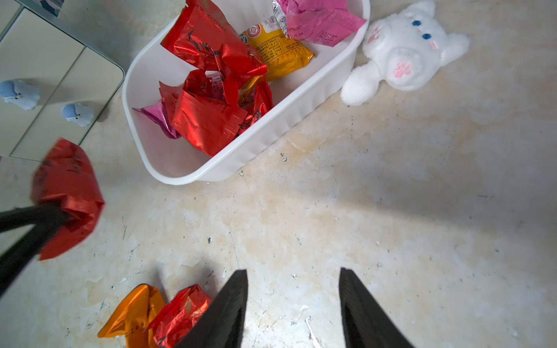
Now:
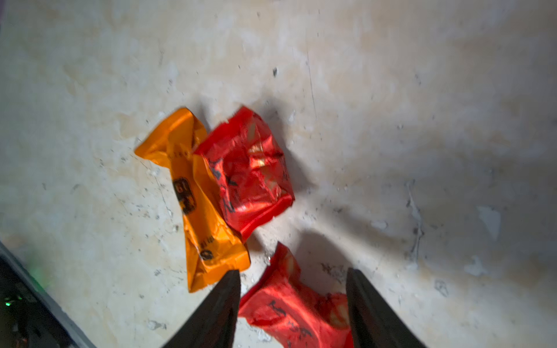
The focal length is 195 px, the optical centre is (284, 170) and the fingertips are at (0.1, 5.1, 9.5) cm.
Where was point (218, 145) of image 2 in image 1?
[164, 324]
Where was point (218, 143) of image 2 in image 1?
[164, 322]
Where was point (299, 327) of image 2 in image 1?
out of view
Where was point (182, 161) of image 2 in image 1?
[139, 333]
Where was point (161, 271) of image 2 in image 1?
out of view
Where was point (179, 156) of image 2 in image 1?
[136, 330]
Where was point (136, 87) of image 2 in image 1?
[103, 257]
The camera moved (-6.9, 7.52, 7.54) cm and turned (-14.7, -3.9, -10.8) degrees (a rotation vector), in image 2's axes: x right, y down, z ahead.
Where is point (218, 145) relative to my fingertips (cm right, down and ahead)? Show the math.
Same point in image 1: (164, 324)
Lens distortion: small, but non-square pixels can throw off triangulation
Depth by eye: about 13.3 cm
Right of the camera = (x - centre x) * depth / focal length = (218 - 284) * 13.3 / 195 = -4.5 cm
Down from the camera = (y - centre y) * depth / focal length = (145 - 170) * 13.3 / 195 = -1.7 cm
From the fingertips = (right, down, depth) - fingertips = (-4.5, -1.7, 13.3) - (0.1, 5.1, 9.5) = (-4.6, -6.8, 3.8) cm
Between the fingers? no
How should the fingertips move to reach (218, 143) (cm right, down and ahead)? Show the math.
Same point in image 1: (164, 322)
Lens distortion: small, but non-square pixels can throw off triangulation
Depth by eye: about 13.4 cm
Right of the camera = (x - centre x) * depth / focal length = (218 - 284) * 13.4 / 195 = -4.5 cm
Down from the camera = (y - centre y) * depth / focal length = (143 - 170) * 13.4 / 195 = -1.9 cm
From the fingertips = (right, down, depth) - fingertips = (-4.5, -1.9, 13.4) - (0.1, 5.1, 9.5) = (-4.6, -7.0, 3.9) cm
Between the fingers? no
